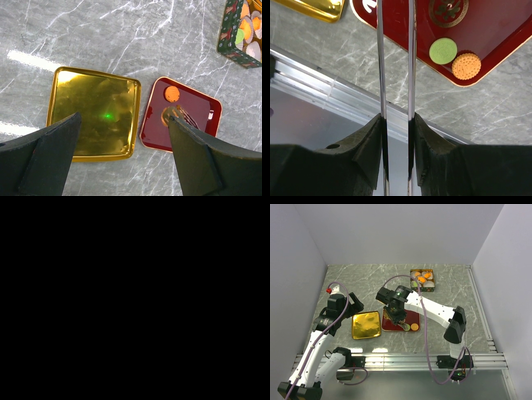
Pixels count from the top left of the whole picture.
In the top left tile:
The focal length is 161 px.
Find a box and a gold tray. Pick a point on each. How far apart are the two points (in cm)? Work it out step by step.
Box: at (241, 33), depth ≈ 45.5 cm
Gold tray: at (94, 112), depth ≈ 32.5 cm
Gap across the image ≈ 44.8 cm
Depth gap = 45.5 - 32.5 = 13.0 cm
Total distance = √(gap across the image² + depth gap²) = √(44.8² + 13.0²) = 46.6 cm
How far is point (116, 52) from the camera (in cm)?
34.1
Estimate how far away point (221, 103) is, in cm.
44.9
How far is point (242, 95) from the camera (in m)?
0.52
